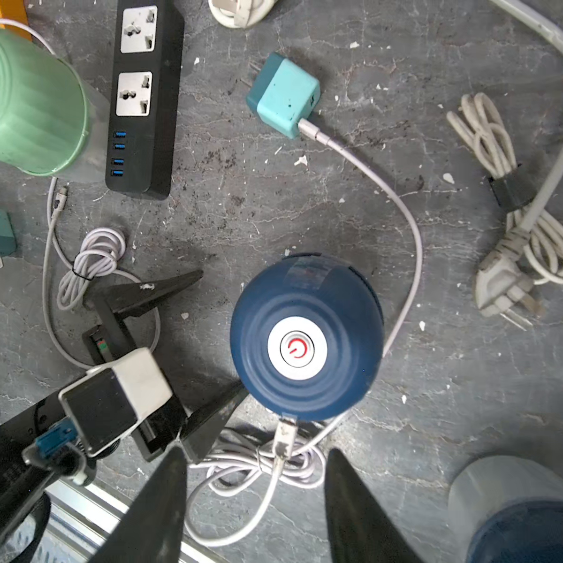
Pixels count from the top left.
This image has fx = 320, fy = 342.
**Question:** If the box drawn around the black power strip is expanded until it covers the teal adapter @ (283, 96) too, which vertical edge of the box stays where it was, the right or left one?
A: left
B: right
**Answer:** A

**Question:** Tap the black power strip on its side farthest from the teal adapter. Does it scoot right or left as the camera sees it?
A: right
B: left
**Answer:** A

